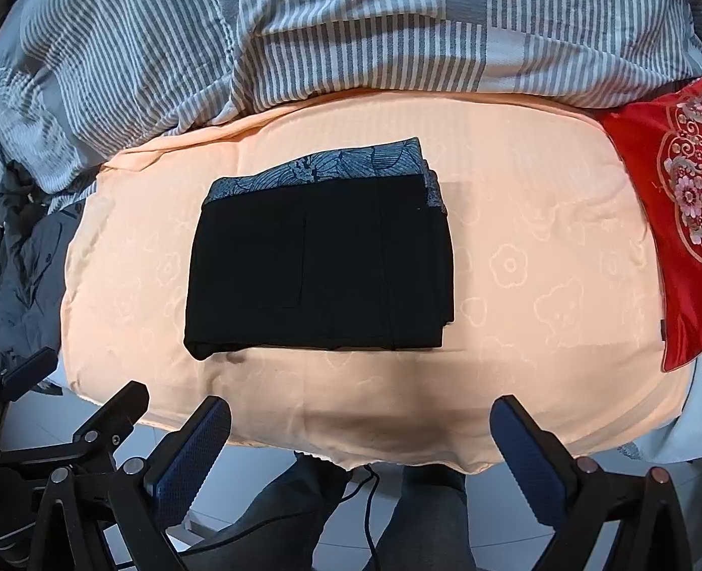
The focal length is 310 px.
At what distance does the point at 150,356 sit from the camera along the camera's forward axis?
1.282 ft

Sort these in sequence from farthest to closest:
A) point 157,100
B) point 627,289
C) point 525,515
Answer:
1. point 525,515
2. point 157,100
3. point 627,289

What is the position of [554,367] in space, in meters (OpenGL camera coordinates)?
(0.226, -0.088, -0.287)

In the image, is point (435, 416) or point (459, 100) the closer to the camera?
point (435, 416)

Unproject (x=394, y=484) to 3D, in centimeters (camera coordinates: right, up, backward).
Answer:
(13.4, -62.2, -83.1)

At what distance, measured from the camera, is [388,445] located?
32.9 cm

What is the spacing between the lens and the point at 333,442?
0.342 meters

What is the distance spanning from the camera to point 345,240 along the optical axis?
0.292 metres

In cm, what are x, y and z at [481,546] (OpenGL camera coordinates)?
(43.6, -86.9, -70.9)

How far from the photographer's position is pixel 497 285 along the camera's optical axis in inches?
12.52

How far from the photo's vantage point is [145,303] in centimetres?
40.8

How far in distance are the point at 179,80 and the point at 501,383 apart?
620 mm

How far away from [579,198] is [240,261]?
0.427m

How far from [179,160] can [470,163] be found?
477 mm

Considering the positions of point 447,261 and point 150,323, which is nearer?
point 447,261

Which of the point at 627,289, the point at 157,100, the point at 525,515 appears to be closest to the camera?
the point at 627,289

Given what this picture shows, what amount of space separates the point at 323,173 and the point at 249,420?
311 mm

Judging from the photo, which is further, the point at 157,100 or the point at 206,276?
the point at 157,100

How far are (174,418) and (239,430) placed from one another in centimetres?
11.6

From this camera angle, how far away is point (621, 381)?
264 mm

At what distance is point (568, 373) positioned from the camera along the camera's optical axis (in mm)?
283

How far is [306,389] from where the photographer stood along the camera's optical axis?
1.128 feet

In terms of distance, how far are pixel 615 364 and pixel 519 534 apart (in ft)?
2.964
